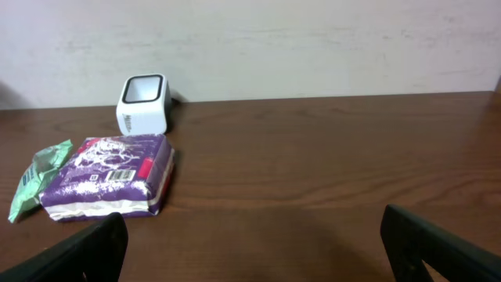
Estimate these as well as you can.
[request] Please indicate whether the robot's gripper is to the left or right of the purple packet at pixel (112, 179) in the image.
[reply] Right
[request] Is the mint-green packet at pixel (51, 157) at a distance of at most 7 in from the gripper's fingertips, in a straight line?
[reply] Nope
